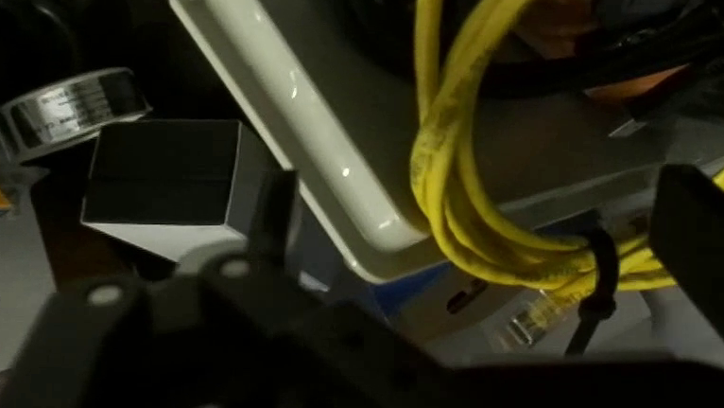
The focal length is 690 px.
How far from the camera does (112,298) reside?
10.3cm

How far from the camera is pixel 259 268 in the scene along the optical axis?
0.111 m

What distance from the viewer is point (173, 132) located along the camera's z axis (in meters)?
0.316

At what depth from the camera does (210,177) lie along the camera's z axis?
1.034ft

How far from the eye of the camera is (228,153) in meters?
0.316

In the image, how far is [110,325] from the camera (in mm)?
97

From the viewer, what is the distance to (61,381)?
0.287 feet

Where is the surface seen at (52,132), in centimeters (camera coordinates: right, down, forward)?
(-12.9, -3.0, 29.2)

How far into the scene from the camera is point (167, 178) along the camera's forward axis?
0.316 m

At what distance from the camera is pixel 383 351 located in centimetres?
8.5
